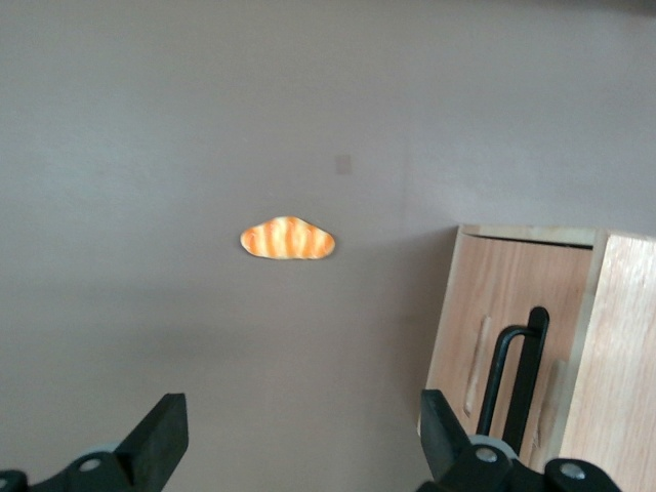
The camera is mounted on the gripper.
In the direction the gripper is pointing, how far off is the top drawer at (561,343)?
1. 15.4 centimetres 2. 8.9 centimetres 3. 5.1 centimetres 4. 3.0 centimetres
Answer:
1
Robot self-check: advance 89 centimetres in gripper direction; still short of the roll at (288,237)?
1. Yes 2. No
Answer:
2
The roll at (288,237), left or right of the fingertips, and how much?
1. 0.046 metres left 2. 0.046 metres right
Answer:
1
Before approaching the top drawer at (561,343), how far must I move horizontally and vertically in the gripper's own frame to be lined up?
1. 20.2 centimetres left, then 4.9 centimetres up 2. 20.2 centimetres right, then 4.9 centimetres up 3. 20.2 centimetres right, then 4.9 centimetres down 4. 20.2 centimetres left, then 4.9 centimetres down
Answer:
3
